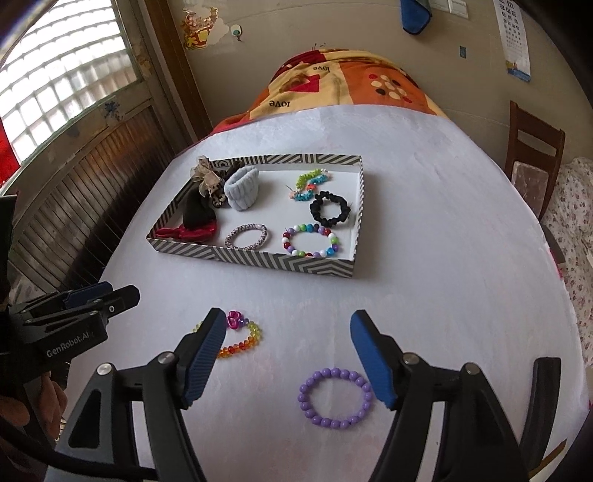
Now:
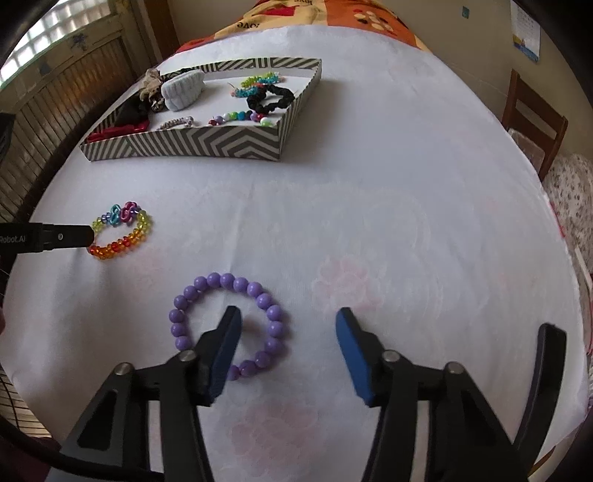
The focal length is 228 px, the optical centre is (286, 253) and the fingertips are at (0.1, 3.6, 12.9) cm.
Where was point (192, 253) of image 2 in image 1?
[303, 357]
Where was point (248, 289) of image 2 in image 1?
[349, 376]
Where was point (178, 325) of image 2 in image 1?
[305, 403]
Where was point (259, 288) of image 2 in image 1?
[357, 374]
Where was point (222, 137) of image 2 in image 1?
[310, 263]
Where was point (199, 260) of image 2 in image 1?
[311, 360]
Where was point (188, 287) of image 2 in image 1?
[309, 379]
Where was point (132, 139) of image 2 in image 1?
[218, 251]
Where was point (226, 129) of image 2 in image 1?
[314, 259]
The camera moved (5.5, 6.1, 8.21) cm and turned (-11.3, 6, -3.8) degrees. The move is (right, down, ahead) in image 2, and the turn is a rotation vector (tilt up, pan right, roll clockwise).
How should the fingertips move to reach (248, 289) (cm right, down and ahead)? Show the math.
Same point in image 1: (349, 376)
Lens distortion: too large to triangulate
Estimated depth ≈ 13.1 cm
Right of the camera = (x − centre x) × depth ÷ focal length = (248 − 286) × 13.1 ÷ 228 = -2.2 cm
Down from the camera = (y − centre y) × depth ÷ focal length = (289 − 253) × 13.1 ÷ 228 = 2.1 cm
Offset = (right, down, depth) − fingertips = (-2.2, 2.1, 13.1) − (0.1, 3.6, 12.9) = (-2.3, -1.5, 0.2) cm
Between the fingers? maybe
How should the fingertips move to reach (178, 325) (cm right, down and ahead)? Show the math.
Same point in image 1: (305, 403)
Lens distortion: too large to triangulate
Estimated depth ≈ 12.2 cm
Right of the camera ≈ -6.5 cm
Down from the camera ≈ 4.4 cm
Offset = (right, down, depth) − fingertips = (-6.5, 4.4, 12.2) − (0.1, 3.6, 12.9) = (-6.6, 0.8, -0.7) cm
Between the fingers? no
